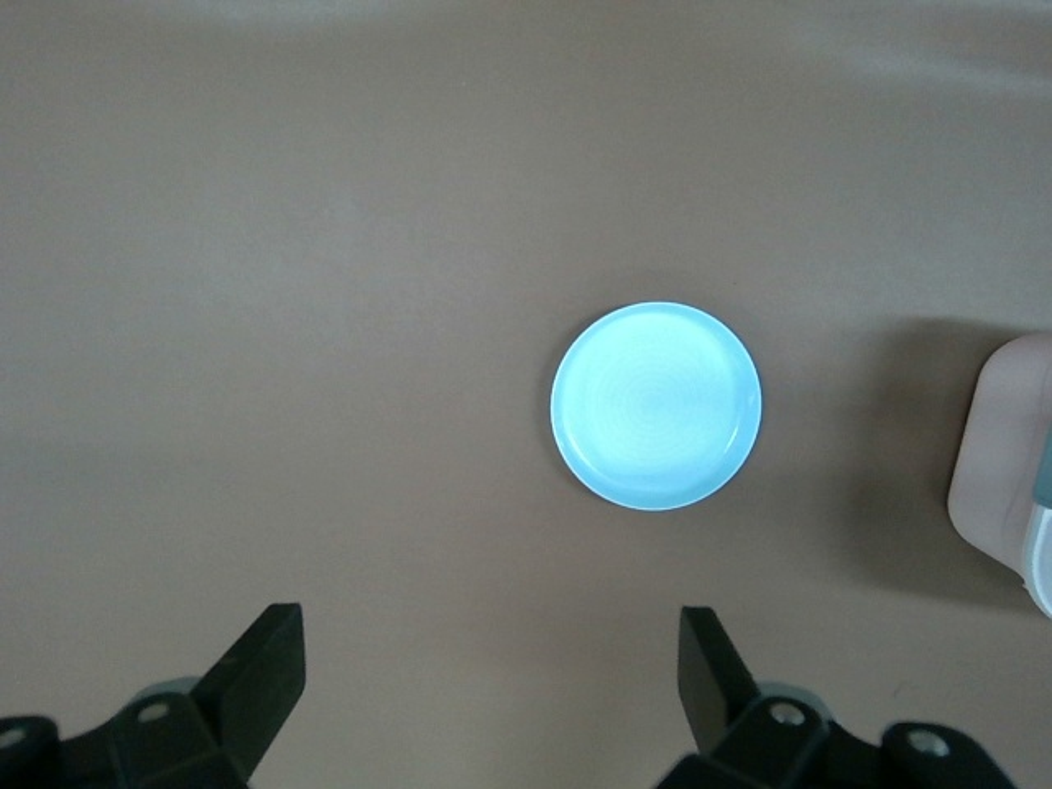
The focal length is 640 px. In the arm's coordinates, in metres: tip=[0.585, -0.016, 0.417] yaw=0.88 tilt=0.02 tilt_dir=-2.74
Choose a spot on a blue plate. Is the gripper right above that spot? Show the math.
Blue plate: pixel (655, 393)
Where the gripper would land: (527, 432)
Gap right in the image: about 0.115 m
Gap up in the image: about 0.034 m
Image right, in the arm's axes = (cos(yaw), sin(yaw)) = (cos(0.88), sin(0.88)) = (0.637, 0.771)
Image up, in the arm's axes = (-sin(yaw), cos(yaw)) = (-0.771, 0.637)
Move = gap right * image right + gap up * image up = 0.115 * (0.637, 0.771) + 0.034 * (-0.771, 0.637) = (0.047, 0.110) m
Goal = tip + move = (0.585, -0.016) + (0.047, 0.110) = (0.632, 0.094) m
Length of the move = sqrt(0.047^2 + 0.110^2) = 0.120 m
Lined up (within 0.02 m)? 0.120 >= 0.02, so no
